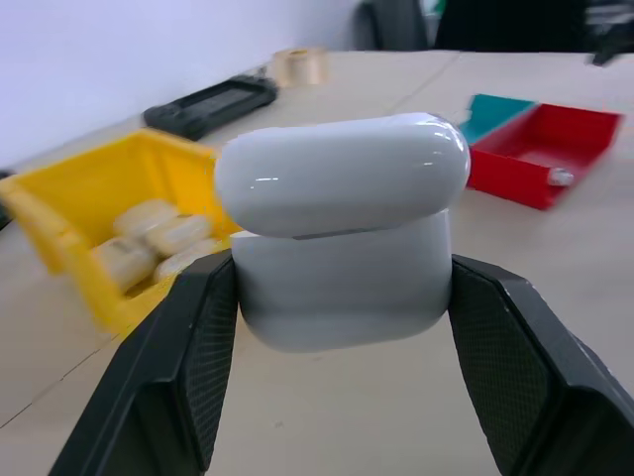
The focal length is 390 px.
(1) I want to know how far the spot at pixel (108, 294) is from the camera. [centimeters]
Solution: I'd say 22.9 cm.
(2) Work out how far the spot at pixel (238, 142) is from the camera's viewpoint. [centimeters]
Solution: About 8.1 cm.
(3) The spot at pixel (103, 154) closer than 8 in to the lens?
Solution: no
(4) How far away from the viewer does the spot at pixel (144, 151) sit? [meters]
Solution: Depth: 0.372 m.
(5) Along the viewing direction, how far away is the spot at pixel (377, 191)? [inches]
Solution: Approximately 3.0 in.
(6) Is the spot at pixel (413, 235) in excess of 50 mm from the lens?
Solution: yes
